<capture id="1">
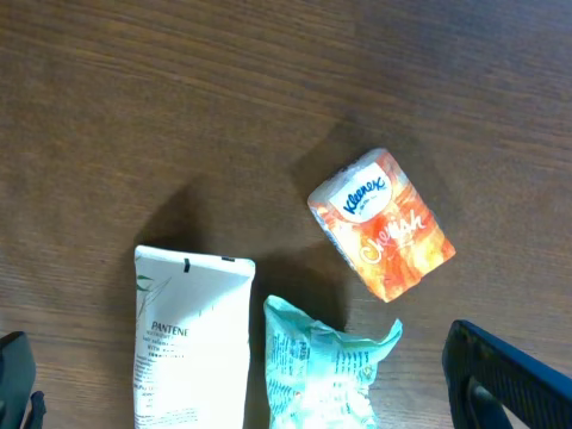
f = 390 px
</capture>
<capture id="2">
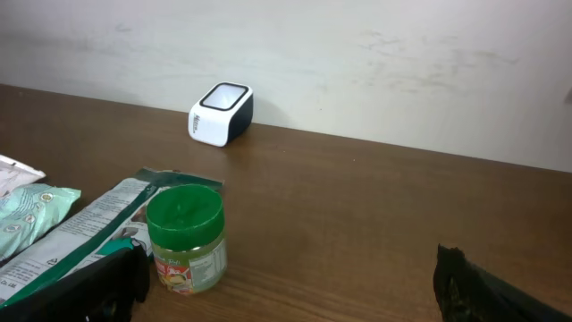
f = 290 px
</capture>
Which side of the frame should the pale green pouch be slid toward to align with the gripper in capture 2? right
